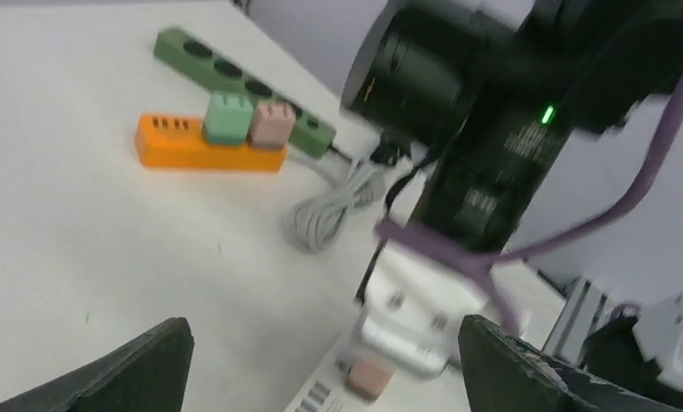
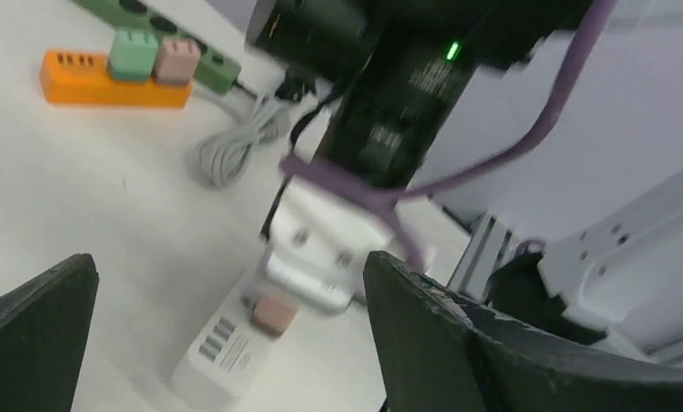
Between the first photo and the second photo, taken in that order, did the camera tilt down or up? down
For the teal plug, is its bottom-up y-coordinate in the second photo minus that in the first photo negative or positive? positive
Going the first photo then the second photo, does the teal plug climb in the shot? yes
